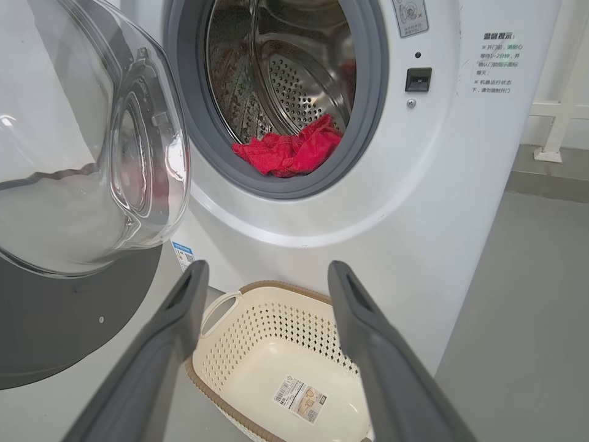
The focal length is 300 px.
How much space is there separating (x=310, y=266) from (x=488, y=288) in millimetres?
462

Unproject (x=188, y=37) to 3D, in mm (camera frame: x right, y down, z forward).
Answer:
(-161, -276, 454)

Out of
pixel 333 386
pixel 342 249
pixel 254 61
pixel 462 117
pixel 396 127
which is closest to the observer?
pixel 462 117

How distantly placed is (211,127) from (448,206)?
15.77 inches

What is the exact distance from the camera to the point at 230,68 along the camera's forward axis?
2.380 ft

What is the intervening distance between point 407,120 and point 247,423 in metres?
0.40

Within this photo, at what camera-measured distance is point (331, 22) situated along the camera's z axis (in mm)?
661

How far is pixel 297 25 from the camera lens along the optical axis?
699 mm

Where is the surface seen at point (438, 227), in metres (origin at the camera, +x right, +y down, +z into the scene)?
(0.165, 0.008, 0.371)

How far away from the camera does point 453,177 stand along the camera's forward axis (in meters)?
0.34

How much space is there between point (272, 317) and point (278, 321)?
16mm

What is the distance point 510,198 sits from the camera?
3.385 ft

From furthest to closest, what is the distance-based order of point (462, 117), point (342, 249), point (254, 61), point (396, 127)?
point (254, 61) → point (342, 249) → point (396, 127) → point (462, 117)

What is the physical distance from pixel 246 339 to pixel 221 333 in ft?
0.25

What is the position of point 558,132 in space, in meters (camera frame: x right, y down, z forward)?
(0.836, -0.279, 1.056)

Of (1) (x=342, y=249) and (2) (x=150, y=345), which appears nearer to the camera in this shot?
(2) (x=150, y=345)

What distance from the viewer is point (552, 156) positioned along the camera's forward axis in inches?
42.35

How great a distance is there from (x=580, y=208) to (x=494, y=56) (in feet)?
3.17

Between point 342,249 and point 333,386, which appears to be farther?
point 333,386

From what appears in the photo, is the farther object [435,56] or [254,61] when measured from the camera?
[254,61]

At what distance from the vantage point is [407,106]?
0.34m

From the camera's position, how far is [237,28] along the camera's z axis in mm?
716

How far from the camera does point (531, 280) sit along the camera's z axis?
73.0 centimetres
